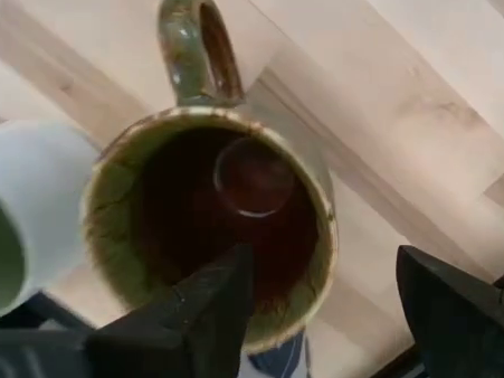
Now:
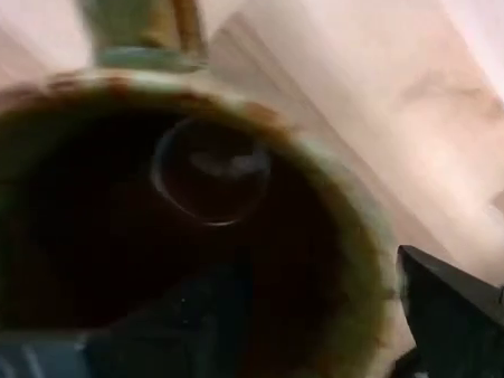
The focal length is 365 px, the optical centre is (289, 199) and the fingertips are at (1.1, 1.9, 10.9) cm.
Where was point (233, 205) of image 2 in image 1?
[270, 200]
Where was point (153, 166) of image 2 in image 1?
[216, 174]
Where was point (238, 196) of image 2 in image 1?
[274, 194]
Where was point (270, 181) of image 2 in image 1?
[294, 182]
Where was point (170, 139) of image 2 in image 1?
[226, 155]
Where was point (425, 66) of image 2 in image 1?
[406, 91]
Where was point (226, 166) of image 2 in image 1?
[264, 172]
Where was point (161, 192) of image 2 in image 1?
[221, 192]
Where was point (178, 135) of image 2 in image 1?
[230, 151]
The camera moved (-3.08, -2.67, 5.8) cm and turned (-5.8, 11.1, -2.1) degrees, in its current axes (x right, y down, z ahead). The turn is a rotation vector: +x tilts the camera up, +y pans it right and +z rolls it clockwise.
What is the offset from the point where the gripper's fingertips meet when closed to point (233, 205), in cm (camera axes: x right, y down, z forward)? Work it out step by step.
Match in image 1: (270, 200)
Lens distortion: small
With the camera's turn undone = (270, 200) rotated by (5.8, -11.1, 2.1) degrees = (198, 160)
Disparity in y = 160 - 205 = -45 px
Pixels from centre = 160 - 199 = -39 px
Depth = (focal length * move down - pixels from centre * move ahead) / disparity = (365 * (-2.67) - (-39) * 5.8) / (-45) = (-974.55 - (-226.2)) / (-45) = -748.35 / (-45) = 16.6 cm
Right of the camera = (x - centre x) * depth / focal length = (233 - 289) * 16.6 / 365 = -2.5 cm
Down from the camera = (y - centre y) * depth / focal length = (205 - 199) * 16.6 / 365 = 0.3 cm
Offset = (right, down, depth) - fingertips = (-2.5, 0.3, 16.6) - (1.1, 1.9, 10.9) = (-3.6, -1.6, 5.7) cm
Between the fingers? no
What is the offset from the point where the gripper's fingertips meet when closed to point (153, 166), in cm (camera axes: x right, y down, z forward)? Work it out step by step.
Match in image 1: (216, 174)
Lens distortion: small
With the camera's turn undone = (216, 174) rotated by (5.8, -11.1, 2.1) degrees = (139, 129)
Disparity in y = 129 - 166 = -37 px
Pixels from centre = 129 - 199 = -70 px
Depth = (focal length * move down - pixels from centre * move ahead) / disparity = (365 * (-2.67) - (-70) * 5.8) / (-37) = (-974.55 - (-406)) / (-37) = -568.55 / (-37) = 15.4 cm
Right of the camera = (x - centre x) * depth / focal length = (153 - 289) * 15.4 / 365 = -5.7 cm
Down from the camera = (y - centre y) * depth / focal length = (166 - 199) * 15.4 / 365 = -1.4 cm
Offset = (right, down, depth) - fingertips = (-5.7, -1.4, 15.4) - (1.1, 1.9, 10.9) = (-6.8, -3.3, 4.5) cm
Between the fingers? no
